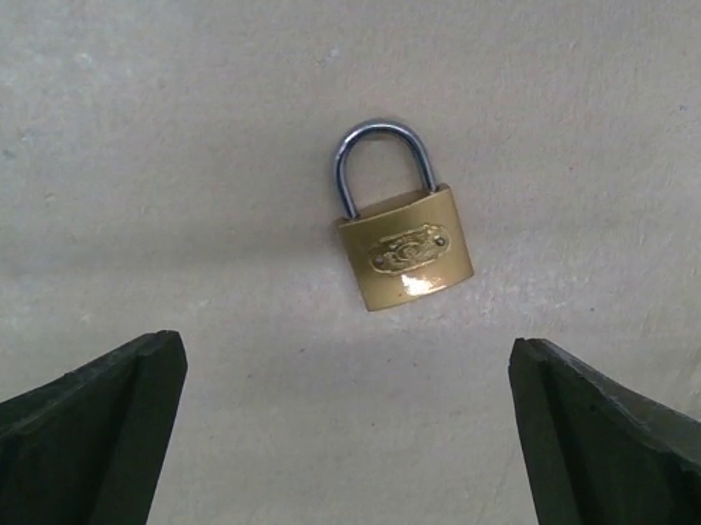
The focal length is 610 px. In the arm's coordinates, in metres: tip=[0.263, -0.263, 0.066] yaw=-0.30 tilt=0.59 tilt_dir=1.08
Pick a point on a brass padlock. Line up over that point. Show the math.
Brass padlock: pixel (404, 236)
Going straight down, the gripper lands at: (330, 278)
Gap right in the image ≈ 0.022 m
Gap up in the image ≈ 0.017 m
Image right, in the arm's axes = (cos(yaw), sin(yaw)) = (cos(-0.30), sin(-0.30)) = (0.955, -0.296)
Image up, in the arm's axes = (-sin(yaw), cos(yaw)) = (0.296, 0.955)
Move = gap right × image right + gap up × image up = 0.022 × (0.955, -0.296) + 0.017 × (0.296, 0.955) = (0.026, 0.010) m
Goal = tip + move = (0.263, -0.263) + (0.026, 0.010) = (0.289, -0.253) m
Distance to move = √(0.026² + 0.010²) = 0.028 m
Lined up before the move (within 0.02 m)? 0.028 ≥ 0.02, so no
